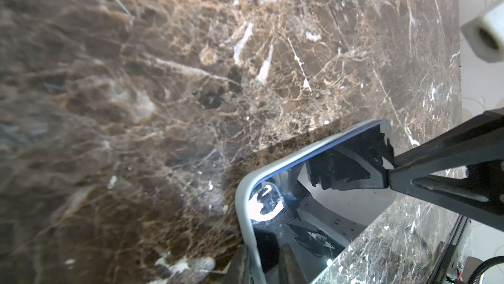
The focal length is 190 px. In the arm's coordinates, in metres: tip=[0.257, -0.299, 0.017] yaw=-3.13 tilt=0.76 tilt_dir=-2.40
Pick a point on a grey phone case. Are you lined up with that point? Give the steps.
Grey phone case: at (244, 214)
Where the gripper would land if it went straight down: (261, 257)
Gap right in the picture ≈ -0.010 m
Gap up in the picture ≈ 0.022 m
Picture right, in the arm's axes = (cos(yaw), sin(yaw)) = (cos(-3.13), sin(-3.13)) = (-1.000, -0.012)
Picture up, in the arm's axes = (-sin(yaw), cos(yaw)) = (0.012, -1.000)
Move = gap right × picture right + gap up × picture up = -0.010 × (-1.000, -0.012) + 0.022 × (0.012, -1.000) = (0.010, -0.022) m
New position = tip + move = (0.257, -0.299) + (0.010, -0.022) = (0.267, -0.321) m
Length of the move = √(0.010² + (-0.022)²) = 0.024 m
Lined up (within 0.02 m)? 0.024 ≥ 0.02, so no
